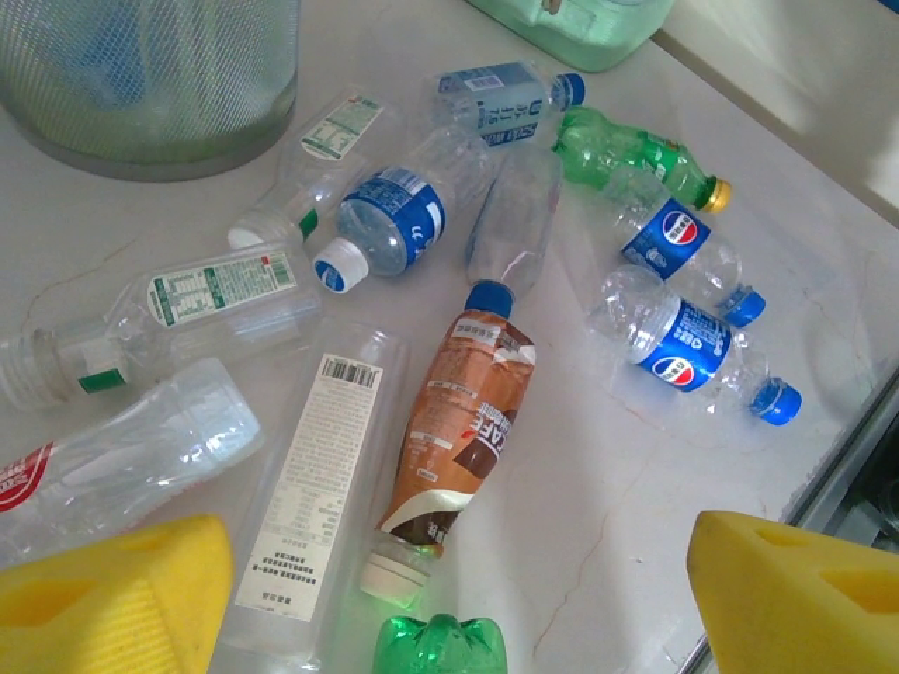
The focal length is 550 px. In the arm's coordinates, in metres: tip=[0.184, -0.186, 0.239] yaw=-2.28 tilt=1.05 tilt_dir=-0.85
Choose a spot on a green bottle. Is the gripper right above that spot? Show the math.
Green bottle: pixel (440, 646)
Spot straight below the gripper: (356, 647)
Offset right in the picture ≈ 0.033 m
Offset up in the picture ≈ -0.003 m
Picture right, in the arm's axes = (cos(yaw), sin(yaw)) = (cos(-2.28), sin(-2.28)) = (-0.651, -0.759)
Picture up, in the arm's axes = (-sin(yaw), cos(yaw)) = (0.759, -0.651)
Move = offset right * picture right + offset up * picture up = 0.033 * (-0.651, -0.759) + (-0.003) * (0.759, -0.651) = (-0.024, -0.023) m
New position = tip + move = (0.184, -0.186) + (-0.024, -0.023) = (0.160, -0.209) m
Distance to move = sqrt((-0.024)^2 + (-0.023)^2) = 0.033 m
Lined up (within 0.02 m)? 0.033 >= 0.02, so no
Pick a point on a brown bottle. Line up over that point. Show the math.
Brown bottle: pixel (457, 421)
Spot straight below the gripper: (356, 647)
Offset right in the picture ≈ 0.040 m
Offset up in the picture ≈ 0.102 m
Picture right, in the arm's axes = (cos(yaw), sin(yaw)) = (cos(-2.28), sin(-2.28)) = (-0.651, -0.759)
Picture up, in the arm's axes = (-sin(yaw), cos(yaw)) = (0.759, -0.651)
Move = offset right * picture right + offset up * picture up = 0.040 * (-0.651, -0.759) + 0.102 * (0.759, -0.651) = (0.051, -0.097) m
New position = tip + move = (0.184, -0.186) + (0.051, -0.097) = (0.235, -0.283) m
Distance to move = sqrt(0.051^2 + (-0.097)^2) = 0.110 m
Already lined up (within 0.02 m)? 0.110 >= 0.02, so no
